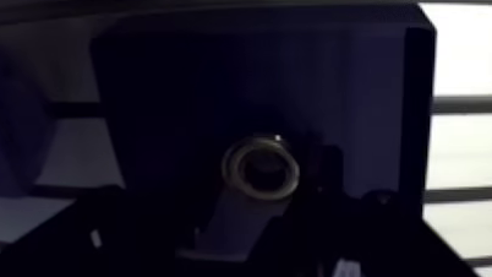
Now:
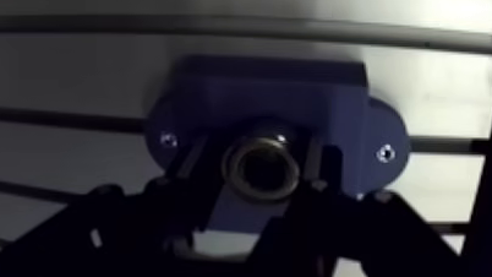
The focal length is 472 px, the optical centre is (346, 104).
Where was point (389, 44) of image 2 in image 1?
[14, 23]
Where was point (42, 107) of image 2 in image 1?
out of view
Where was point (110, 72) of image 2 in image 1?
out of view
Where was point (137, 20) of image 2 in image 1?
out of view
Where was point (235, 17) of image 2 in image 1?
out of view
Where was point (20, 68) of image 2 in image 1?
out of view
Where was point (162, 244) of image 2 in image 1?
on the gripper
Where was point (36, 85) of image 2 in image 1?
out of view
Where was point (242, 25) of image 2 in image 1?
out of view
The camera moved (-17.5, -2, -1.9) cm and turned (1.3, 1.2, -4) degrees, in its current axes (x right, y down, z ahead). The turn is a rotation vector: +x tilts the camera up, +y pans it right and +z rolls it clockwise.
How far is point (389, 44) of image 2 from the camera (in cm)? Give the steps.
In image 1: (14, 23)
Lens distortion: too large to triangulate
Estimated depth: about 19.4 cm
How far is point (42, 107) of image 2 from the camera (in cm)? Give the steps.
In image 1: out of view, so can't triangulate
Estimated depth: about 20.0 cm
